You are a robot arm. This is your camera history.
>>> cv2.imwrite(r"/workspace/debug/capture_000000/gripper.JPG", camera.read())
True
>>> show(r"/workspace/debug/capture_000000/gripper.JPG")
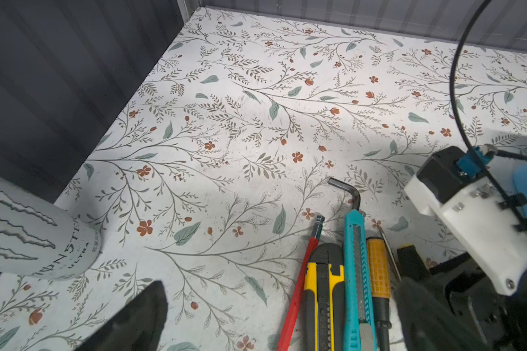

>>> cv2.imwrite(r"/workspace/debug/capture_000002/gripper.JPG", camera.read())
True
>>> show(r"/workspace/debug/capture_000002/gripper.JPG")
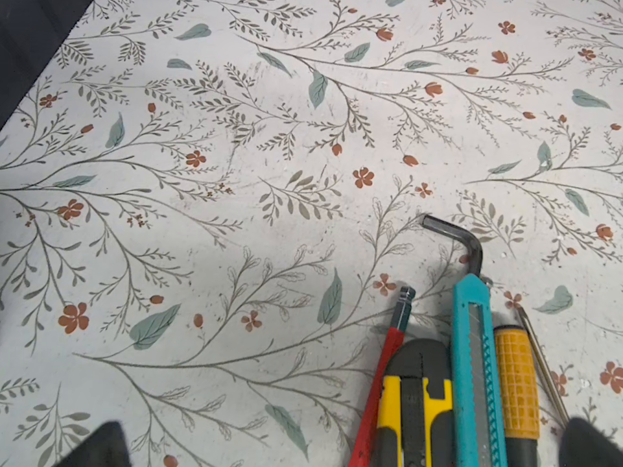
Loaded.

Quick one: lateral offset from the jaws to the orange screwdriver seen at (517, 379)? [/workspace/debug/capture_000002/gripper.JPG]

10.0 centimetres to the right, more or less.

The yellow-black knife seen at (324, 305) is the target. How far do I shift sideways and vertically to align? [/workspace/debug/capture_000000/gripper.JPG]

4.3 centimetres to the right and 12.9 centimetres down to line up with the yellow-black knife seen at (324, 305).

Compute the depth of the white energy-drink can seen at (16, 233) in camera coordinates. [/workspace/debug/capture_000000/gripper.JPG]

Somewhere near 17.5 centimetres.

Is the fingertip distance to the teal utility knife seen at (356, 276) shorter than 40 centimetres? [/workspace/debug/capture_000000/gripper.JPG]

yes

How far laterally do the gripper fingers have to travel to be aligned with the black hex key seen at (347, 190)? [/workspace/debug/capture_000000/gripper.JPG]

I'd say 9.0 centimetres to the right.

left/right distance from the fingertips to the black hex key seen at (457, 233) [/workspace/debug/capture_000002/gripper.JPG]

8.2 centimetres to the right, roughly.

